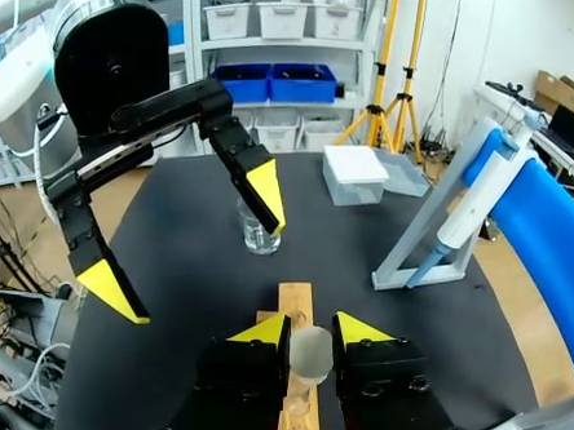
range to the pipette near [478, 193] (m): 0.189
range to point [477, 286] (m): 0.366
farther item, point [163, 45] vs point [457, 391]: point [457, 391]
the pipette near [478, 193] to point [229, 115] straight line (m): 0.206
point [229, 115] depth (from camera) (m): 0.168
